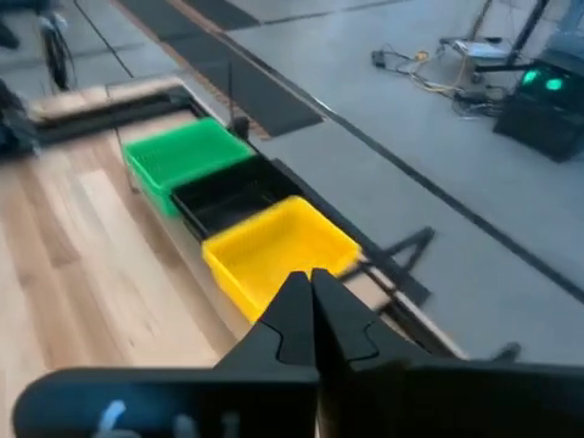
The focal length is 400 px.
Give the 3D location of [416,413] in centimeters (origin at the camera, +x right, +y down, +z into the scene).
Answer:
(1.4, 2.2, 4.5)

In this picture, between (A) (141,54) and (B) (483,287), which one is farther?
(A) (141,54)

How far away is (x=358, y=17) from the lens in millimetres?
4088

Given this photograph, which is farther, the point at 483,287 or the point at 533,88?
the point at 533,88

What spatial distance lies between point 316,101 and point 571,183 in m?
1.65

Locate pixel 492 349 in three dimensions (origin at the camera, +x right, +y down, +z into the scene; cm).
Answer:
(76.2, 50.1, 154.2)

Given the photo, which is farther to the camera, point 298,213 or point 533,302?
point 533,302

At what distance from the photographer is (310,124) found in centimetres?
253.8

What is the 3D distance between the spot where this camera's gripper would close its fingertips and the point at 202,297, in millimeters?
449

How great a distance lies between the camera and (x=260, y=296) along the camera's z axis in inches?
19.39

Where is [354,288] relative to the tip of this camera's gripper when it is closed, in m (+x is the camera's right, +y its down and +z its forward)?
(0.078, 0.073, 0.411)

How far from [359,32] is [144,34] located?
6.548ft

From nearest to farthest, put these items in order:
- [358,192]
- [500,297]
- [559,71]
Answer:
1. [500,297]
2. [358,192]
3. [559,71]

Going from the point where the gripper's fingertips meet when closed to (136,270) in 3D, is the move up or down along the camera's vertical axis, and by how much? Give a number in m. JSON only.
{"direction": "down", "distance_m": 0.055}

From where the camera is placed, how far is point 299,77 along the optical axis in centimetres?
300.0

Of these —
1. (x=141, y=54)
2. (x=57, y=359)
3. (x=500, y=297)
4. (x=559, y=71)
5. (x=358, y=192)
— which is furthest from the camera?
(x=141, y=54)

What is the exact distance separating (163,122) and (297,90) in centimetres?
219.8

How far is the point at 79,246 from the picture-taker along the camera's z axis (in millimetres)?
562

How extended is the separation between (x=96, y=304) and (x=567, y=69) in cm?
283.7

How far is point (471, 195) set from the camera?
223.5 centimetres

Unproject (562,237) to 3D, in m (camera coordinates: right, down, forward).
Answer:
(1.375, 0.096, 2.078)

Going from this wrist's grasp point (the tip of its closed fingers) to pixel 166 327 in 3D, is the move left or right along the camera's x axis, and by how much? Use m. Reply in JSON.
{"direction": "left", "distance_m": 0.165}

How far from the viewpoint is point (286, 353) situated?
0.06m

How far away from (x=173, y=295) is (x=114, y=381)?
525 millimetres

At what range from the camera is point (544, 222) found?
2147 mm

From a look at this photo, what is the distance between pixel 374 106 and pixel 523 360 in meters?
1.88

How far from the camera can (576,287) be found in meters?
1.84
